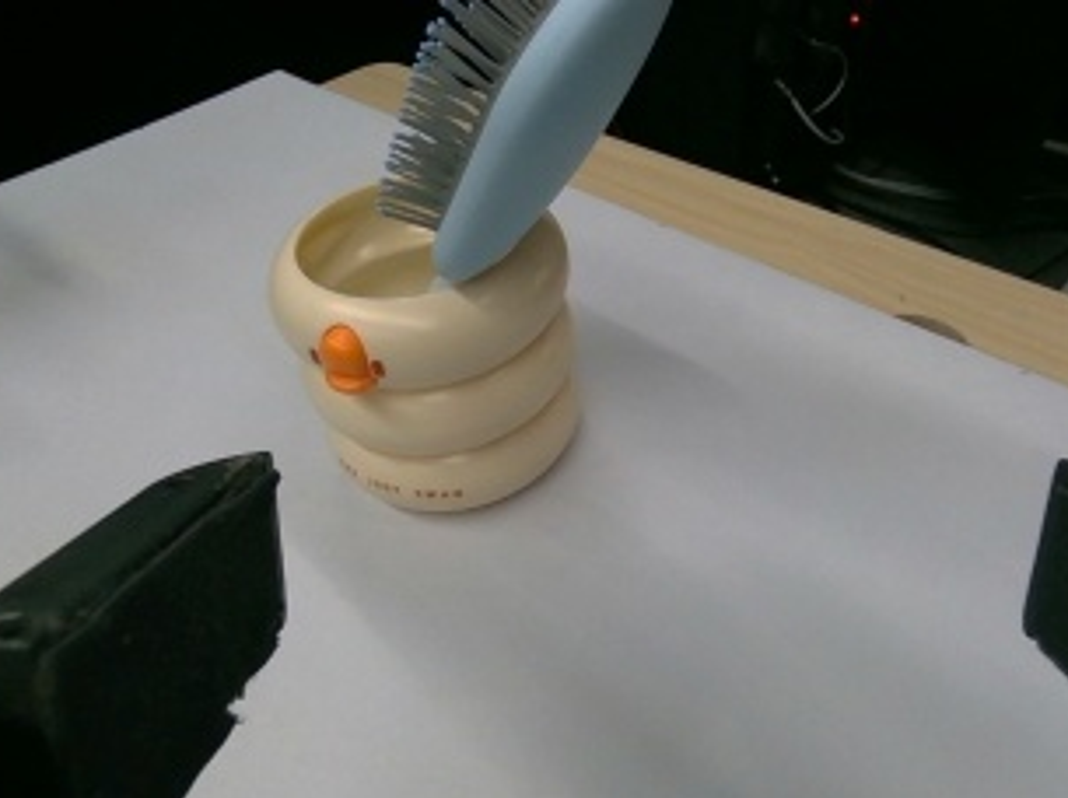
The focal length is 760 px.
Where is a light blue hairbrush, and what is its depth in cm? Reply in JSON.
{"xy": [530, 61], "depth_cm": 15.6}
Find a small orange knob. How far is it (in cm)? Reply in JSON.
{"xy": [351, 372], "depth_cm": 23.4}
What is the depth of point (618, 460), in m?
0.310
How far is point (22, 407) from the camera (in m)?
0.358
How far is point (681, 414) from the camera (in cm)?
32.5
